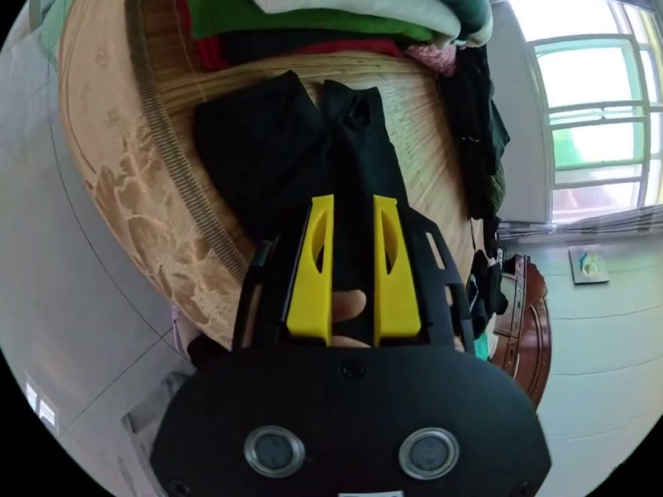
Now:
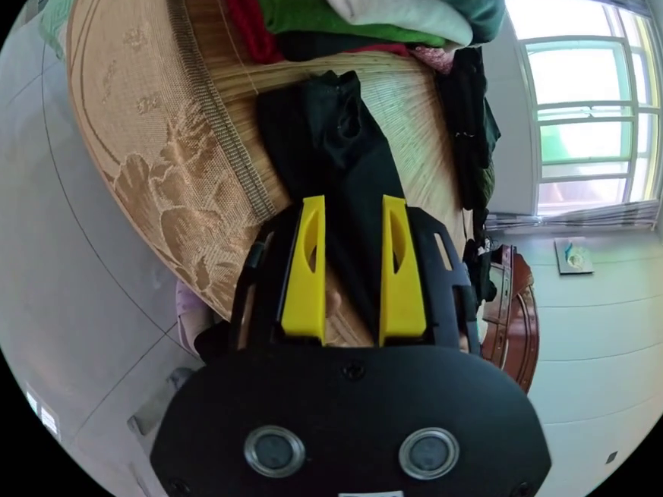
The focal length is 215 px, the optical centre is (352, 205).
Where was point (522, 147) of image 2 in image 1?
[534, 153]
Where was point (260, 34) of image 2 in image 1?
[202, 42]
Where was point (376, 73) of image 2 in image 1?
[360, 74]
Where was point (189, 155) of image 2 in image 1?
[142, 166]
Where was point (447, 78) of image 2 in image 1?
[451, 80]
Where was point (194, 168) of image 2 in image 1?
[146, 179]
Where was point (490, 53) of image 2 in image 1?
[497, 55]
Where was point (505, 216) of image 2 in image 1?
[518, 225]
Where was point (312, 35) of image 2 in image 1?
[245, 33]
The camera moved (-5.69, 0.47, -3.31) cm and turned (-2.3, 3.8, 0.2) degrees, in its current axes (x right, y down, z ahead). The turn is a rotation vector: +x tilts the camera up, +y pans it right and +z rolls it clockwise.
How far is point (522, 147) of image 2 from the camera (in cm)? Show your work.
Same point in image 1: (534, 153)
Lens distortion: too large to triangulate
Estimated depth: about 199.7 cm
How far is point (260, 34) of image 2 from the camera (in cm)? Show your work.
Same point in image 1: (202, 42)
Lens distortion: too large to triangulate
Estimated depth: about 15.2 cm
